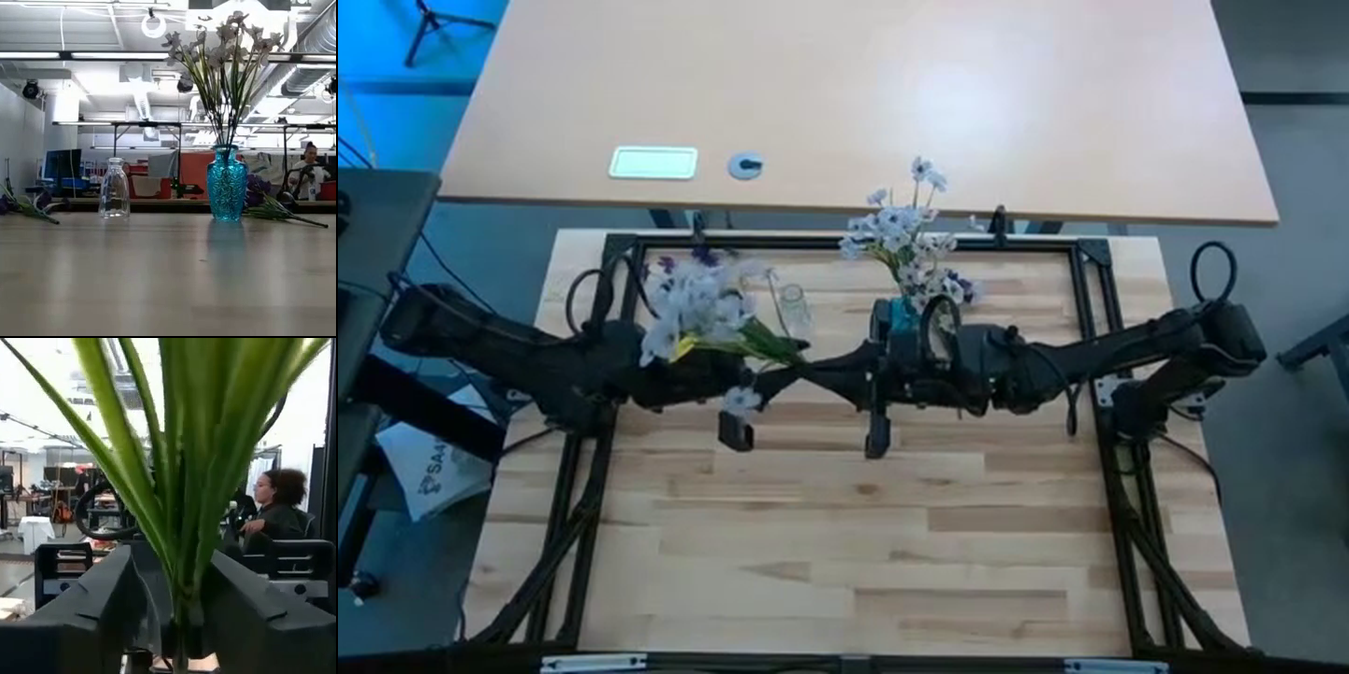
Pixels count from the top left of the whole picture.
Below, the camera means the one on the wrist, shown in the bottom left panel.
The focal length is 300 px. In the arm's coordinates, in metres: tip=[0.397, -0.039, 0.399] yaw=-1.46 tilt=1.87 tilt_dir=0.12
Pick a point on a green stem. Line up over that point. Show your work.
Green stem: at (185, 478)
Spot straight below the gripper: (165, 624)
Gap right in the image ≈ 0.001 m
Gap up in the image ≈ -0.023 m (measured in the arm's xy plane; from this camera angle, the point appears above the landing spot)
Image right, in the arm's axes = (cos(yaw), sin(yaw)) = (cos(-1.46), sin(-1.46)) = (0.111, -0.994)
Image up, in the arm's axes = (-sin(yaw), cos(yaw)) = (0.994, 0.111)
Move = gap right × image right + gap up × image up = 0.001 × (0.111, -0.994) + (-0.023) × (0.994, 0.111) = (-0.023, -0.004) m
New position = tip + move = (0.397, -0.039) + (-0.023, -0.004) = (0.374, -0.043) m
Distance to move = √((-0.023)² + (-0.004)²) = 0.023 m
Lined up before moving (within 0.02 m)? 0.023 ≥ 0.02, so no
